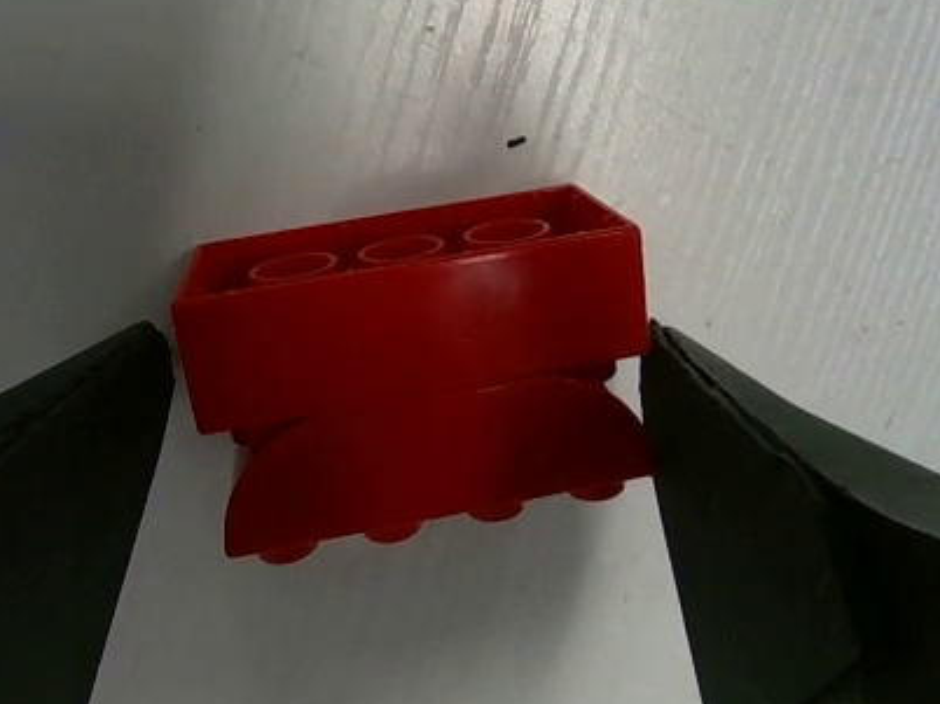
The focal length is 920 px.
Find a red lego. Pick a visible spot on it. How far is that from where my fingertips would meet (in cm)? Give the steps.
Where the fingertips would meet: at (401, 345), depth ≈ 14.9 cm
Red lego: at (410, 363), depth ≈ 12.4 cm
Forward = object depth - fingertip depth = 12.4 - 14.9 = -2.5 cm
Right of the fingertips ≈ 0.2 cm
Down from the fingertips ≈ 0.0 cm
Distance = sqrt(forward^2 + right^2 + down^2) = sqrt((-2.5)^2 + 0.2^2 + 0.0^2) = 2.5 cm
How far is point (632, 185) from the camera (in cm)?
15.5
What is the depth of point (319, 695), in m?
0.17
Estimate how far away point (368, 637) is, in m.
0.17
